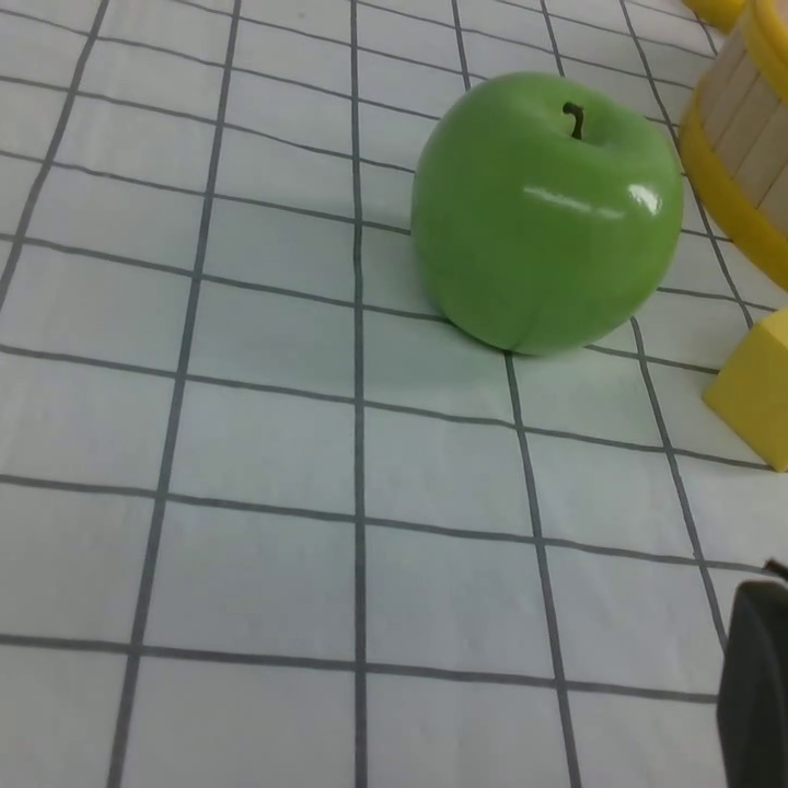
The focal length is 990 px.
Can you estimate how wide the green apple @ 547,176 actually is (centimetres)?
8 centimetres
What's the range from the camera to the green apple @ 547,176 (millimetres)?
263 millimetres
